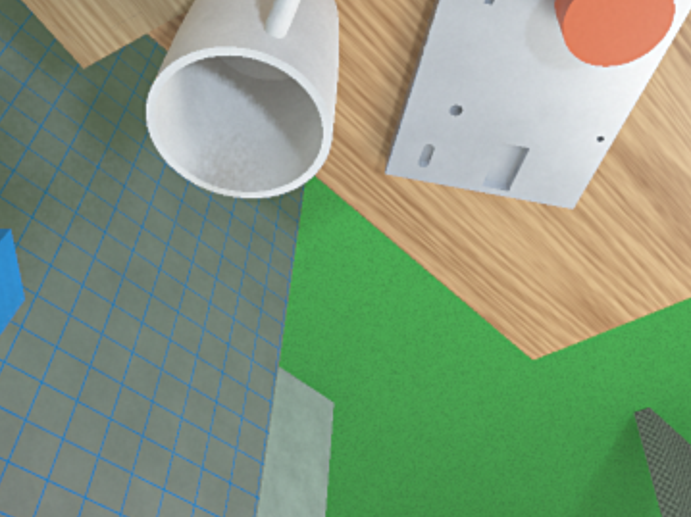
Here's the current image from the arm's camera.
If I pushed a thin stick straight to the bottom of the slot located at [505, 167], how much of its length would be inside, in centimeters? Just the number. 0.7
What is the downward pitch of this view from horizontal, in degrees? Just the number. 43
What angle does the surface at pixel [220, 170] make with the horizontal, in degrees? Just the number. 90
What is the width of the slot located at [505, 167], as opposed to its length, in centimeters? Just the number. 1.8
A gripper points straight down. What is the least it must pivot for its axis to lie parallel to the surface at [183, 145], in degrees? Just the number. 0
